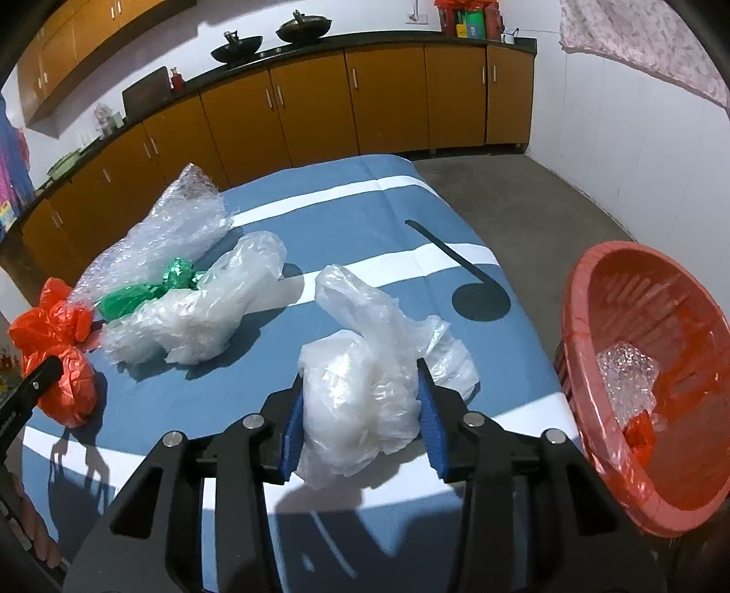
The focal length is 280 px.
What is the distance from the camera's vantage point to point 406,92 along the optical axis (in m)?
1.195

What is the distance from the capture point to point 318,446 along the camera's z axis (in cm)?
8.7

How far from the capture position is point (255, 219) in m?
0.277

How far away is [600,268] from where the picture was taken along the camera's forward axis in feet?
0.612

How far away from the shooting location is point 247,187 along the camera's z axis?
1.135 feet

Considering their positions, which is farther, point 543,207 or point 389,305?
point 543,207

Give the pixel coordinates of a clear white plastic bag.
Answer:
[365,383]

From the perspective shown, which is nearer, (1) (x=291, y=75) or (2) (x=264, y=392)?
(2) (x=264, y=392)

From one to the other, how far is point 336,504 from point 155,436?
124 mm

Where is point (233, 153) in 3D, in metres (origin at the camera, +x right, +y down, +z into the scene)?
(-0.715, -0.780, 1.265)

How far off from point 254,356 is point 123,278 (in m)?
0.137

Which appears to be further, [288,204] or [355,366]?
[288,204]

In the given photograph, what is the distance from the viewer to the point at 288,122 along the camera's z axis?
122.0 centimetres

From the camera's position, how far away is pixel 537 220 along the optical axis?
1.045 m

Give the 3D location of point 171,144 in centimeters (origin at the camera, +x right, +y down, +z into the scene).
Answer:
(-106.3, -83.5, 110.1)

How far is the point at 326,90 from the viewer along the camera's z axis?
1.128 metres

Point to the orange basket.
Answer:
[648, 365]

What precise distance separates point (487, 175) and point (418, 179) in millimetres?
1328

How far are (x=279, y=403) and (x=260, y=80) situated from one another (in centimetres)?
151.8
